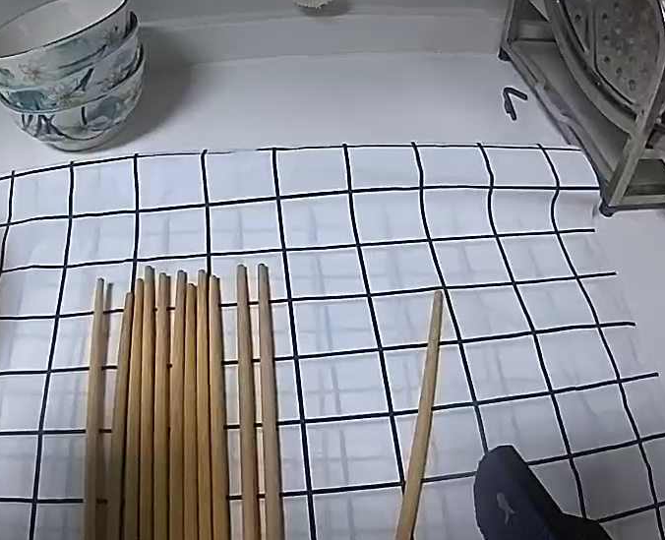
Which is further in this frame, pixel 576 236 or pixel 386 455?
pixel 576 236

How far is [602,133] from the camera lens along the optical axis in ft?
1.48

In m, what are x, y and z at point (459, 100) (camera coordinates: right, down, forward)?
(0.113, -0.146, 0.506)

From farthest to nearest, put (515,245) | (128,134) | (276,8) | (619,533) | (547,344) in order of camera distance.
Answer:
(276,8) → (128,134) → (515,245) → (547,344) → (619,533)

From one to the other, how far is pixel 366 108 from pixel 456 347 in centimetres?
23.2

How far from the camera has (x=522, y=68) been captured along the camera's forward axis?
1.699 ft

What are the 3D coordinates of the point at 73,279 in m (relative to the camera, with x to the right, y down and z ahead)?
(-0.163, 0.005, 0.359)

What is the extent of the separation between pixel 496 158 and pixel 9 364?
339mm

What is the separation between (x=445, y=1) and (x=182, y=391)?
0.42 m

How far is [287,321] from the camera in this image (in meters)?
0.35

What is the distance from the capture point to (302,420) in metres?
0.31

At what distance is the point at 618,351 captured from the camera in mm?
346

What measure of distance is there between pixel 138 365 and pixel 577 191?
306mm

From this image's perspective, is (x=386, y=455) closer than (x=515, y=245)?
Yes

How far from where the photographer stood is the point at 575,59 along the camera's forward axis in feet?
1.44

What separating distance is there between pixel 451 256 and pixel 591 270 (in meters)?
0.10

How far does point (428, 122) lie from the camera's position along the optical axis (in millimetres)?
483

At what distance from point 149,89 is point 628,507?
1.572 ft

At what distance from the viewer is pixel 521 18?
1.739 ft

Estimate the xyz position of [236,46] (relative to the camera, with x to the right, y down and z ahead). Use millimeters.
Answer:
(-81, -203, 519)

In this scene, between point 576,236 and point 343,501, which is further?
point 576,236

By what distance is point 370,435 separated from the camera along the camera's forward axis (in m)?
0.31

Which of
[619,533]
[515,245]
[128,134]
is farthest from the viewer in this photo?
[128,134]
